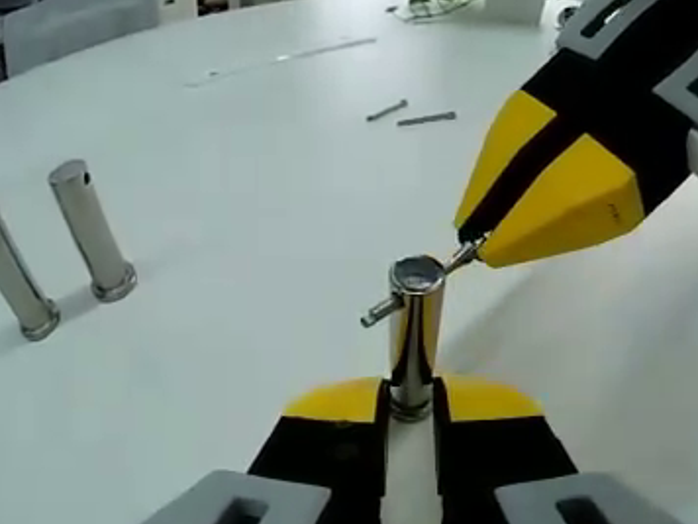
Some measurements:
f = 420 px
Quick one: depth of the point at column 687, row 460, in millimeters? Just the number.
102
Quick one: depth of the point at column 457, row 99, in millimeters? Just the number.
353
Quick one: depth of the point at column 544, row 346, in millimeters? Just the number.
152
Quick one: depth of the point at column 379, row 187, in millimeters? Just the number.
243
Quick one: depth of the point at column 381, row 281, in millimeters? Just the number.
186
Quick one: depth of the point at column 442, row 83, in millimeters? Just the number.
391
